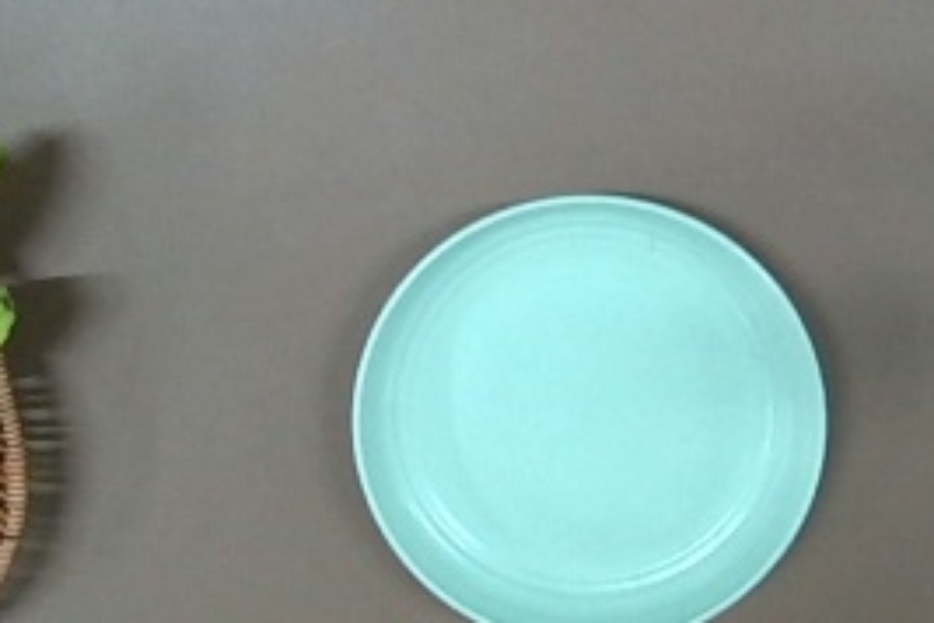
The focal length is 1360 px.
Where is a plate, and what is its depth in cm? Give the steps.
Location: (589, 421)
Edges: (351, 423), (827, 423)
Apparent size = 827 - 351 = 476 px
Physical size ≈ 20.1 cm
Distance = focal length * physical size / apparent size = 1360 * 20.1 / 476 = 57.4 cm
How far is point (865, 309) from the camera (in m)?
0.583
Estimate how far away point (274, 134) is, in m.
0.577
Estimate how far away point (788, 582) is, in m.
0.605
